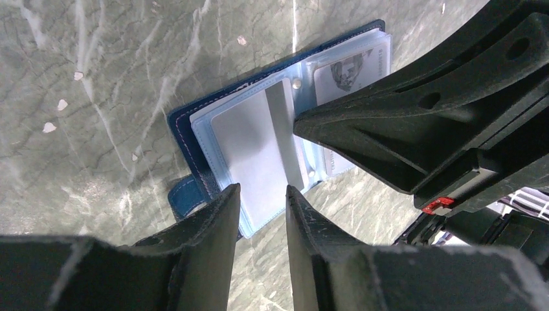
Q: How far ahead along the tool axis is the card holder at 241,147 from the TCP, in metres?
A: About 0.024 m.
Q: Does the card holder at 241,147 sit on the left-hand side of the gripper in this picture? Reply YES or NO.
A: YES.
